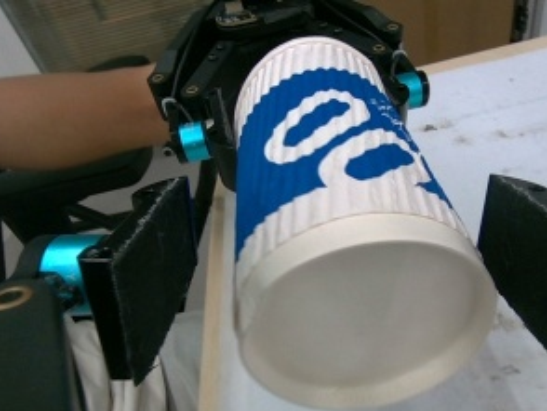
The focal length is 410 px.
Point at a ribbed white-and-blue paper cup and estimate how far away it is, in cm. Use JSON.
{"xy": [367, 302], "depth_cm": 9.3}
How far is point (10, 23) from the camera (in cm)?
187.3
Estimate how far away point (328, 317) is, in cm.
9.4
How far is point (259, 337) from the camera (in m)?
0.094
